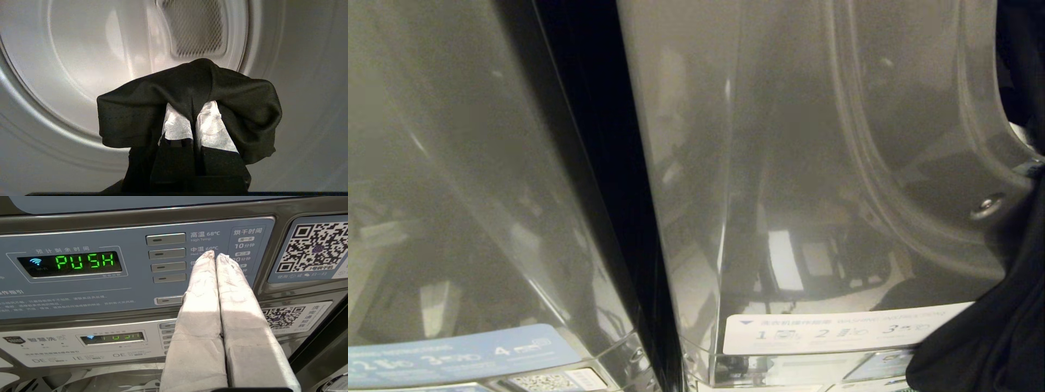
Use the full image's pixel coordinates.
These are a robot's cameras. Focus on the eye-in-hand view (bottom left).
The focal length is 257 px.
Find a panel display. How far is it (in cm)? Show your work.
Position in the image: (85, 262)
Edge pixels: (23, 267), (119, 261)
Apparent size = sqrt((119 - 23)^2 + (267 - 261)^2) = 96 px
Physical size ≈ 7.0 cm
Depth = focal length * physical size / apparent size = 257 * 7.0 / 96 = 18.7 cm
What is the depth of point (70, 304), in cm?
23.3
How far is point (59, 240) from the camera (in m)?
0.171
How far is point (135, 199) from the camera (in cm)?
15.4
